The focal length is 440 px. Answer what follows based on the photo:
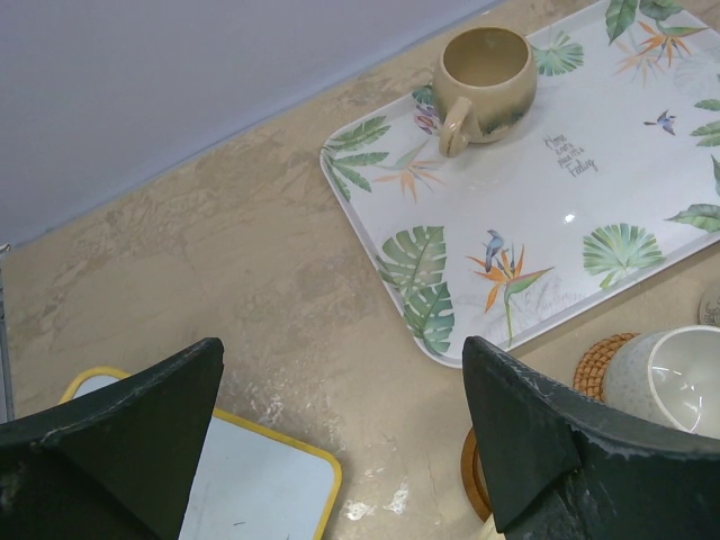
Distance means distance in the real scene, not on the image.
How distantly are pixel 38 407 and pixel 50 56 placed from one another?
0.35 metres

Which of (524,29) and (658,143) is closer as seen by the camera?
(658,143)

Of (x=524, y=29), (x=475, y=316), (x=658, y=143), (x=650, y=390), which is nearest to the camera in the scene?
(x=650, y=390)

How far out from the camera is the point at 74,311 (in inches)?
19.30

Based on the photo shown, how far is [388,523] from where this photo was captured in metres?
0.35

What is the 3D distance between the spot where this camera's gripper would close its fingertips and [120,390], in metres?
0.07

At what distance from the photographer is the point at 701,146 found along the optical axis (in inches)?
17.01

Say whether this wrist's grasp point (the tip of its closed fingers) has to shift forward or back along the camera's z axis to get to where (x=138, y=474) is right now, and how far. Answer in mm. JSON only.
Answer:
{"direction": "back", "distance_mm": 56}

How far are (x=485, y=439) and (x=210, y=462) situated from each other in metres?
0.26

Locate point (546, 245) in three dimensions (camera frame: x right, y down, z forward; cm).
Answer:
(17.3, -2.7, 41.8)

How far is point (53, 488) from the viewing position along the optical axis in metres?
0.07

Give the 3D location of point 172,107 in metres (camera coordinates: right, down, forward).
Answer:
(-0.228, -0.197, 0.514)

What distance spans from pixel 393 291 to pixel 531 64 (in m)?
0.24

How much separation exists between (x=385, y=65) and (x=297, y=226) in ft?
0.82

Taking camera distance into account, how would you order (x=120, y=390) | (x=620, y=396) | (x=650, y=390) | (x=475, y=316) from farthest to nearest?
(x=475, y=316) > (x=620, y=396) > (x=650, y=390) > (x=120, y=390)

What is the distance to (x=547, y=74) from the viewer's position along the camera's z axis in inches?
19.72

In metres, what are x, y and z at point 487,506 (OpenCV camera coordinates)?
(0.095, 0.181, 0.338)

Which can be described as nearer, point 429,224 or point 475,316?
point 475,316

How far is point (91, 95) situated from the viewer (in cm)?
46.3

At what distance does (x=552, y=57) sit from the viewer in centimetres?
51.0

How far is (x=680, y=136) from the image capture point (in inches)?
17.34

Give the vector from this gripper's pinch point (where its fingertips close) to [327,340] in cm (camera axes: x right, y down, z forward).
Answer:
(-2.8, 4.0, 27.7)

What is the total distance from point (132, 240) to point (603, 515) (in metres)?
0.56

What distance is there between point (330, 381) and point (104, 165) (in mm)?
391

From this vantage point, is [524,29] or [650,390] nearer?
[650,390]

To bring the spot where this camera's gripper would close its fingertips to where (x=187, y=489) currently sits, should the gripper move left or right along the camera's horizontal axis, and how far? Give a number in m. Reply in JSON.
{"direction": "left", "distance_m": 0.040}

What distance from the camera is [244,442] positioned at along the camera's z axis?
1.083 feet
